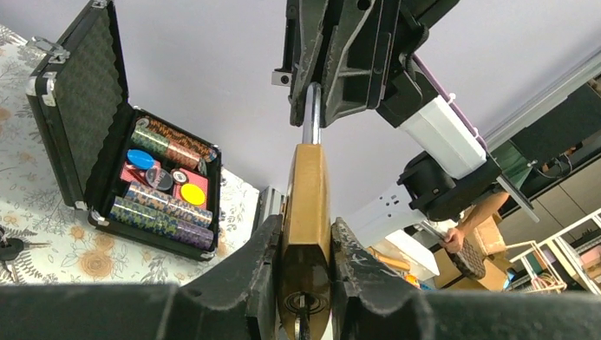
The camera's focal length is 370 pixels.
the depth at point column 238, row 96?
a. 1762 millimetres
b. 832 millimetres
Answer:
b. 832 millimetres
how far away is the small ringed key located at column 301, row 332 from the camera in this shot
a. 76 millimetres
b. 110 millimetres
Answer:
b. 110 millimetres
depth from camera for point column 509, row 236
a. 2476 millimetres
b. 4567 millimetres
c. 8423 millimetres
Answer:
b. 4567 millimetres
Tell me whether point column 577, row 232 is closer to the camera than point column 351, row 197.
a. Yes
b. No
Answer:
b. No
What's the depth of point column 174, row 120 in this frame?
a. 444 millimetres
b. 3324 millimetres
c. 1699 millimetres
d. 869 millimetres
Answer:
d. 869 millimetres
